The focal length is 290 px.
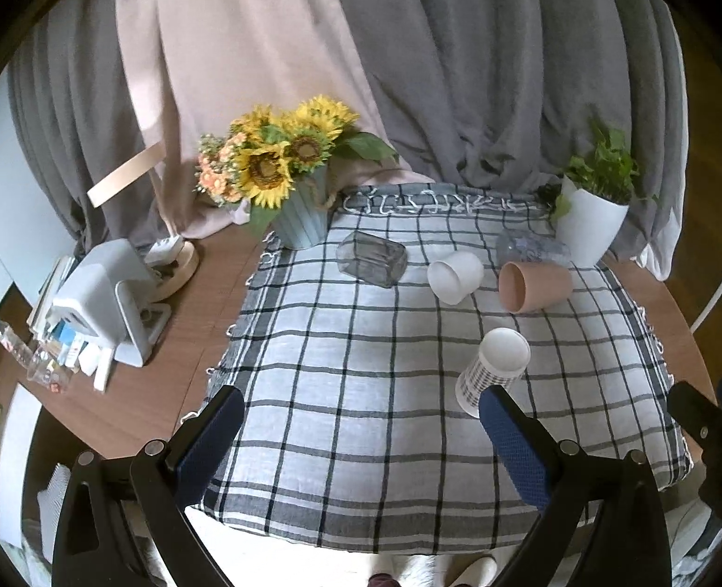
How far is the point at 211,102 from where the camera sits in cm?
40.7

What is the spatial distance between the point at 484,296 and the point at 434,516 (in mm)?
312

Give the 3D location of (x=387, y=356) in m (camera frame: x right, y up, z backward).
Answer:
(0.033, -0.079, -0.357)

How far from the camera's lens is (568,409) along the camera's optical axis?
26.2 cm

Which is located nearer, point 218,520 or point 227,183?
point 218,520

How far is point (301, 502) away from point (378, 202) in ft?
1.813

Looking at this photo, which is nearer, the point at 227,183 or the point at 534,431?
the point at 534,431

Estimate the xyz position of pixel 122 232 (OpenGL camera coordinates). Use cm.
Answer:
(-68.3, 18.6, -59.8)

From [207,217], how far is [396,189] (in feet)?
1.573

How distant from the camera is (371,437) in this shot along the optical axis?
0.284m

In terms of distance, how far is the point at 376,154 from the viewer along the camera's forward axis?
46.7 centimetres

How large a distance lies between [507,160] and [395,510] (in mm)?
597

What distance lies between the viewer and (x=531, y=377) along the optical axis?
11.97 inches

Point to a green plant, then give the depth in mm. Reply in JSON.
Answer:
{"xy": [591, 227], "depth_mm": 366}

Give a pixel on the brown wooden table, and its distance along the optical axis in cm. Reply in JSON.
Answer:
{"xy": [177, 324], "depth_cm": 44.3}

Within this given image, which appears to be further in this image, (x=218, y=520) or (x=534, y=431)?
(x=218, y=520)

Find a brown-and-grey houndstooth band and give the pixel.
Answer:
[491, 369]

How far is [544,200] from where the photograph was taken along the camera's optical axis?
51.8 centimetres

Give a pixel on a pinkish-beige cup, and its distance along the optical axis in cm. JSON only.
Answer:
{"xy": [534, 287], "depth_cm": 33.2}

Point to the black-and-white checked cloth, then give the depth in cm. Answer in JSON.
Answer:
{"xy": [364, 409], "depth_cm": 30.9}

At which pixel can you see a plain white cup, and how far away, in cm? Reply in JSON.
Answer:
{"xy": [456, 276], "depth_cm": 37.1}

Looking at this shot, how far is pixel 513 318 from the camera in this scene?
37.2 centimetres

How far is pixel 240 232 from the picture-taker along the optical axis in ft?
2.070
